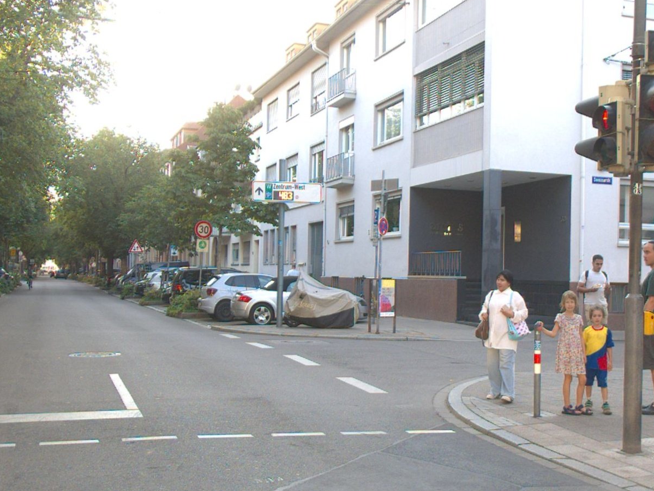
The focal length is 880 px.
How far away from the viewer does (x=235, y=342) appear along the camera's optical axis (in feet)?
59.6

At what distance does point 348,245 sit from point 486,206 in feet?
37.3

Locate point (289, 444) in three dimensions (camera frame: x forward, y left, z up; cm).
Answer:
(777, 33, -168)

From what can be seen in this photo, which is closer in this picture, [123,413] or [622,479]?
[622,479]

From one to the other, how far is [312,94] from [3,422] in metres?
32.1

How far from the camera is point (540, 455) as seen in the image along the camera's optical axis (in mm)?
7688

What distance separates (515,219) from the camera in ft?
87.9

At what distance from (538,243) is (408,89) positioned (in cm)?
678

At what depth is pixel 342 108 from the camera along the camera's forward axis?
115ft

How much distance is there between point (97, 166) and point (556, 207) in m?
43.9

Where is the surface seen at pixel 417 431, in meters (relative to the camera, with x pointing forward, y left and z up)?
(8.53, -0.88, -1.73)

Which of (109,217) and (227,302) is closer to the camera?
(227,302)

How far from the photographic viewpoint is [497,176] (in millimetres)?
23156

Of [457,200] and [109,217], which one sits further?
[109,217]

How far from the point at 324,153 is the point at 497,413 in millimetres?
28993

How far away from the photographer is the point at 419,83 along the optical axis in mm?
28323

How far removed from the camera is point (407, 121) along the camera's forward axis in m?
28.7

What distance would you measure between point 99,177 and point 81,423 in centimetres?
5654

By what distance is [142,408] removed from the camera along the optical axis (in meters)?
9.48

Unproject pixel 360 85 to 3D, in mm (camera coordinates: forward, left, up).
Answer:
(33247, -1261, 5729)

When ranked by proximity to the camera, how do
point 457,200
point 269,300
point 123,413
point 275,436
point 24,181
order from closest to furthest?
point 275,436, point 123,413, point 269,300, point 457,200, point 24,181

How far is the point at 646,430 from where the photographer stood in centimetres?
764

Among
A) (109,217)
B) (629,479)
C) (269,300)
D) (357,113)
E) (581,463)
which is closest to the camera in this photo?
(629,479)
